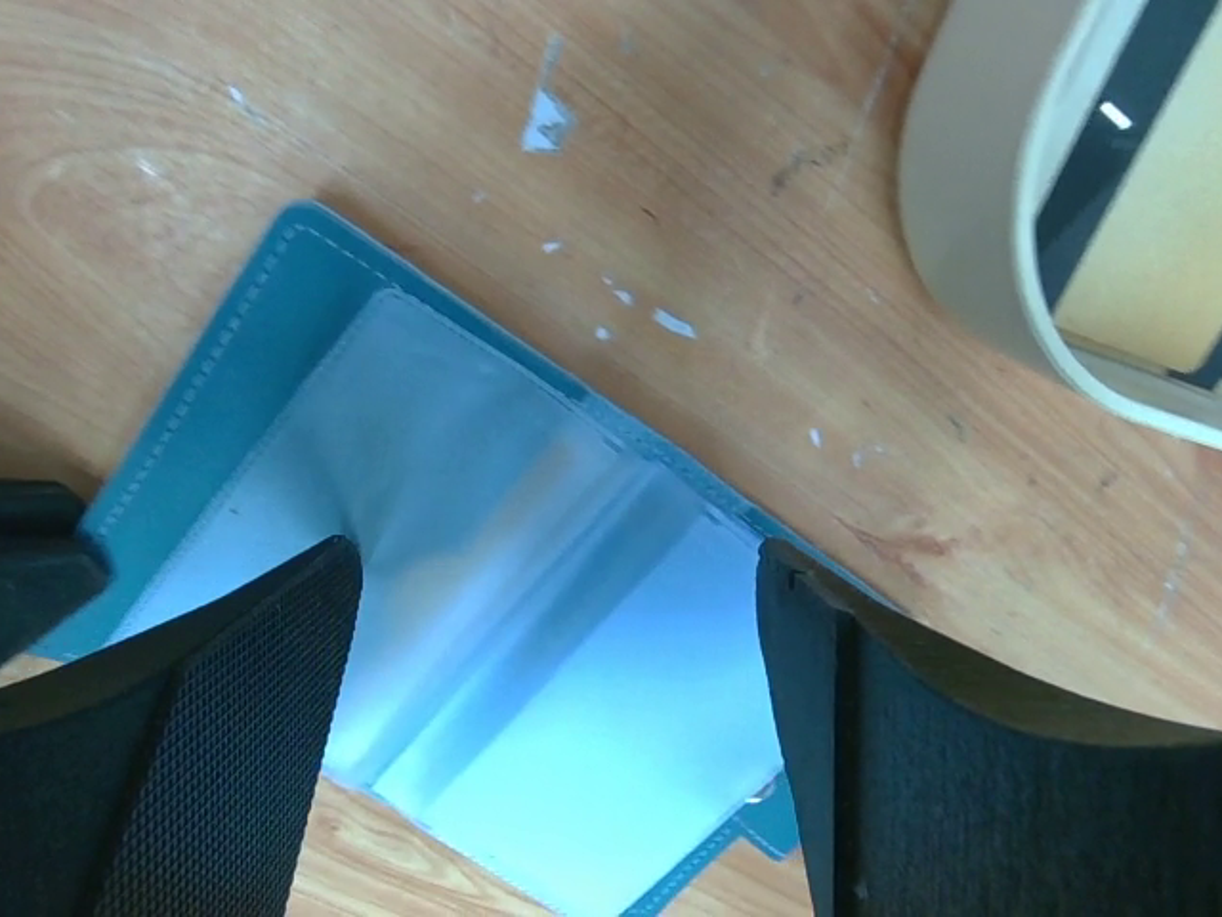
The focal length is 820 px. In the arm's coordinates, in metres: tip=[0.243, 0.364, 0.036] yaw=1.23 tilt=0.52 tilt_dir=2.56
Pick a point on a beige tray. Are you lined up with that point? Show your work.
Beige tray: at (1022, 56)
Spot straight below the gripper: (552, 542)
Gap right in the image ≈ 0.059 m
Gap up in the image ≈ 0.082 m
Image right, in the arm's axes = (cos(yaw), sin(yaw)) = (cos(1.23), sin(1.23)) = (0.334, 0.942)
Image up, in the arm's axes = (-sin(yaw), cos(yaw)) = (-0.942, 0.334)
Move = gap right × image right + gap up × image up = 0.059 × (0.334, 0.942) + 0.082 × (-0.942, 0.334) = (-0.058, 0.083) m
Goal = tip + move = (0.243, 0.364) + (-0.058, 0.083) = (0.185, 0.447) m
Length of the move = √((-0.058)² + 0.083²) = 0.101 m
Lined up (within 0.02 m)? 0.101 ≥ 0.02, so no
